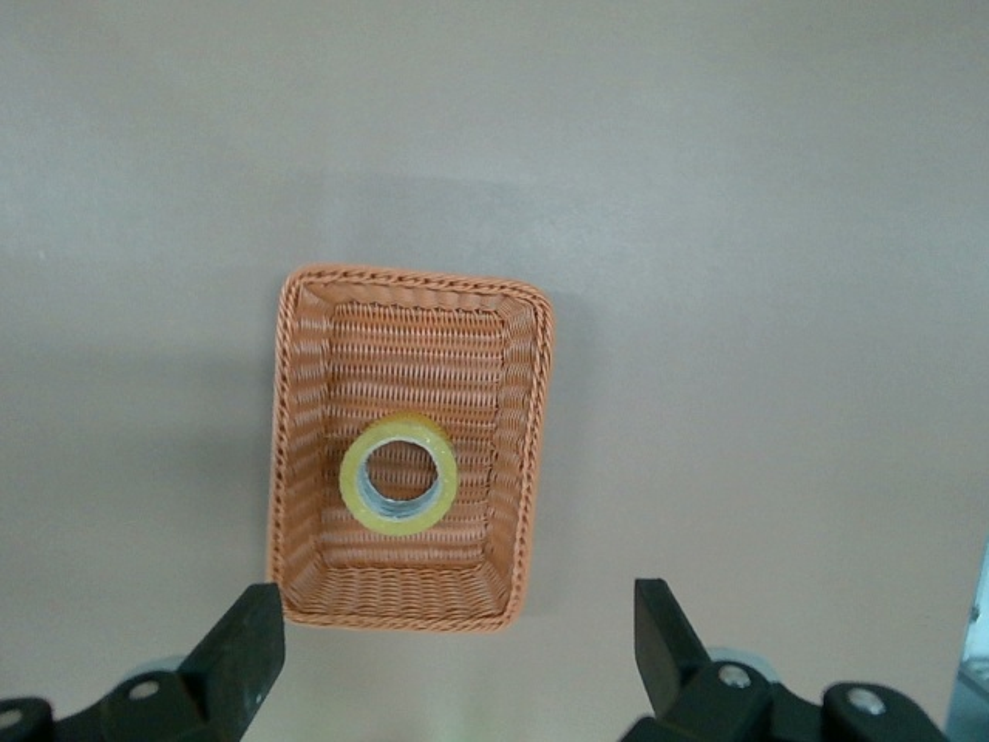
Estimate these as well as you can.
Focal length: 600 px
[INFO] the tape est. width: 4.3 in
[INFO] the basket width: 9.6 in
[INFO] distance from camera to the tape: 22.6 in
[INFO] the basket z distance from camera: 23.1 in
